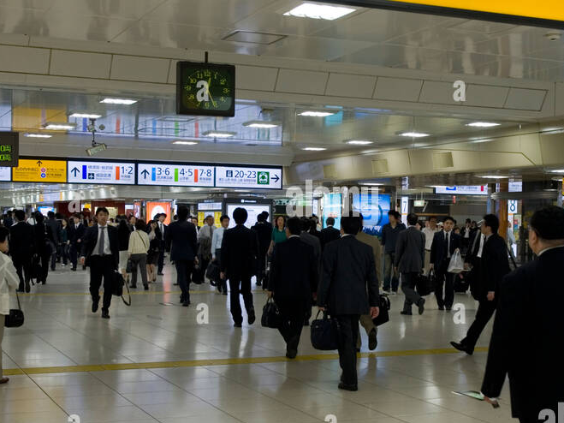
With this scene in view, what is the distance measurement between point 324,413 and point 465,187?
1563 cm

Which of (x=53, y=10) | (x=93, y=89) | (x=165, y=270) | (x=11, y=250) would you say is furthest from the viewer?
(x=165, y=270)

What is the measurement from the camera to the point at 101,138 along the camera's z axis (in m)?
20.0

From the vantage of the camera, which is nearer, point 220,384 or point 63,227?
point 220,384

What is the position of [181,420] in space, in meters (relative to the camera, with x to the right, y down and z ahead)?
(-0.76, 1.58, 6.74)

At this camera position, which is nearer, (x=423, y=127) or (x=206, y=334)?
(x=206, y=334)

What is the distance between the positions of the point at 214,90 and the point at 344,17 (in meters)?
2.19

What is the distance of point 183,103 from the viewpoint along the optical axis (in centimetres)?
858

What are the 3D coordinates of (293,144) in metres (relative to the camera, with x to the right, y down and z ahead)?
(0.30, -1.62, 21.49)

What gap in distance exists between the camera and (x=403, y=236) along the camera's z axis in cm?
1451

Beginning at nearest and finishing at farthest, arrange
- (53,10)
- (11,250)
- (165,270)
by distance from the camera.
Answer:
(53,10) → (11,250) → (165,270)

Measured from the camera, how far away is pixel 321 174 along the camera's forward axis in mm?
24185

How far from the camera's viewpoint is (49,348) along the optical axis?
1054 cm

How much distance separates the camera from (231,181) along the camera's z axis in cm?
2334

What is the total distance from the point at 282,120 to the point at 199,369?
7.93m

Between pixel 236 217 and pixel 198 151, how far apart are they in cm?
1059

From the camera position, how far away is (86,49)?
10.4 m

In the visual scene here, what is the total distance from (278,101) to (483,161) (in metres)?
6.65

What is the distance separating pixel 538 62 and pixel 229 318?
6.96 m

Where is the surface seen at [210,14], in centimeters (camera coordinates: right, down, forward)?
(-55, -153, 704)

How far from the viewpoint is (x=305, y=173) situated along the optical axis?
2481cm

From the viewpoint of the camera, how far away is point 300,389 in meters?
7.99

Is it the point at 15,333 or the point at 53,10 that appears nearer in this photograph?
the point at 53,10
